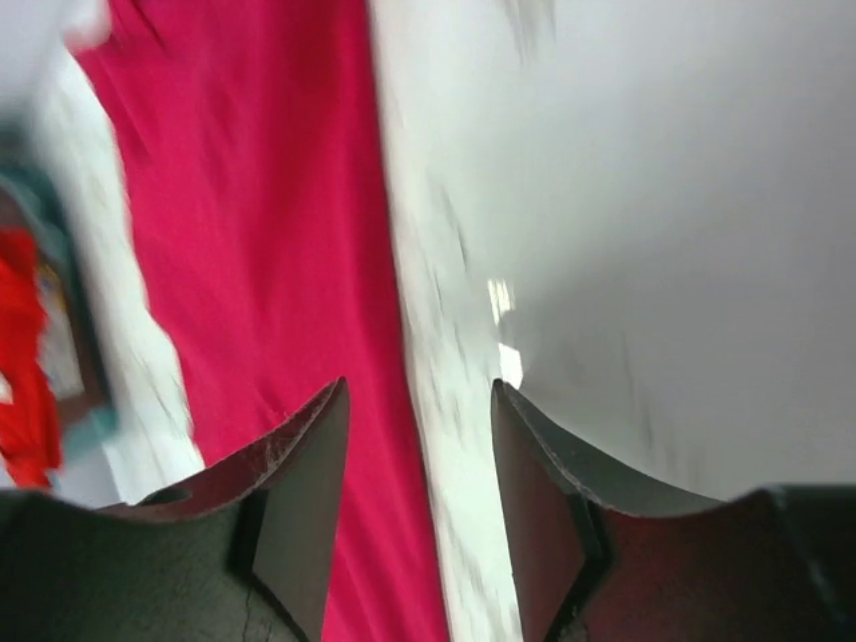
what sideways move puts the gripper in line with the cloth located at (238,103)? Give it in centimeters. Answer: About 7.2 centimeters left.
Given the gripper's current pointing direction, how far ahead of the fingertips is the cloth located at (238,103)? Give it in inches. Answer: Estimated 4.7 inches.
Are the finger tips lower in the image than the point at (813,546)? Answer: No.
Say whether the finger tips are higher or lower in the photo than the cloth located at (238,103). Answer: The finger tips are lower in the photo.
